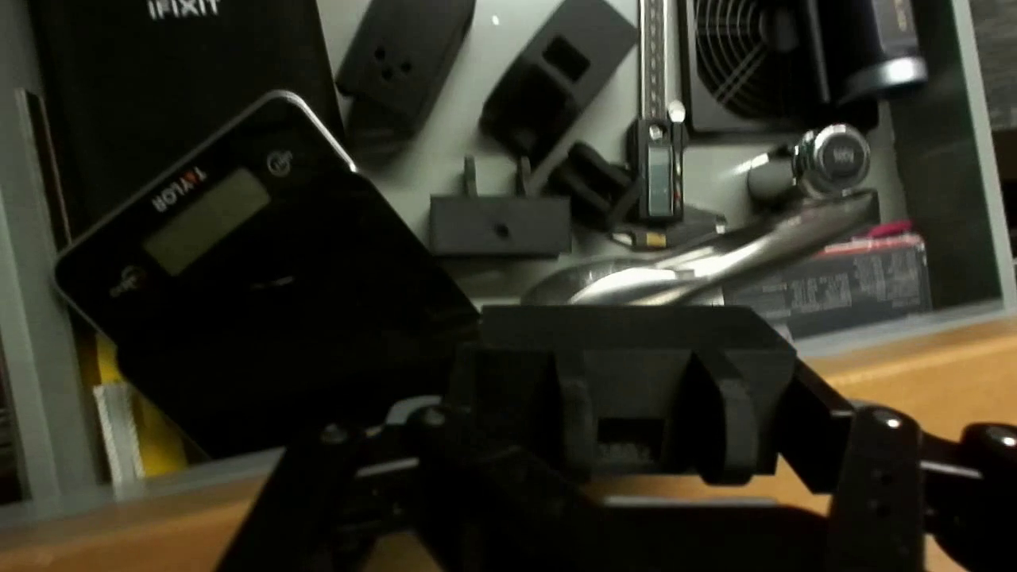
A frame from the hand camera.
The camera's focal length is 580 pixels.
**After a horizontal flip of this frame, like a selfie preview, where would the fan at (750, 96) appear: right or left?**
left

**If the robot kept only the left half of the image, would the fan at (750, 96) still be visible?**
no

